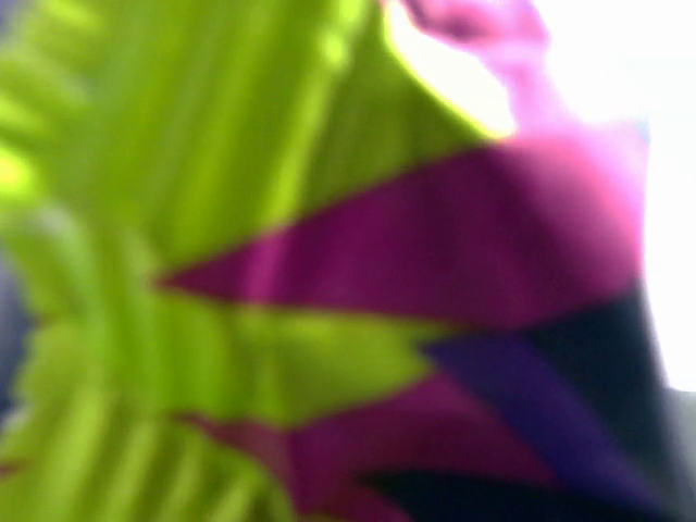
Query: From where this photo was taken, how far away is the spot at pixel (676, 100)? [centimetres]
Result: 42.0 centimetres.
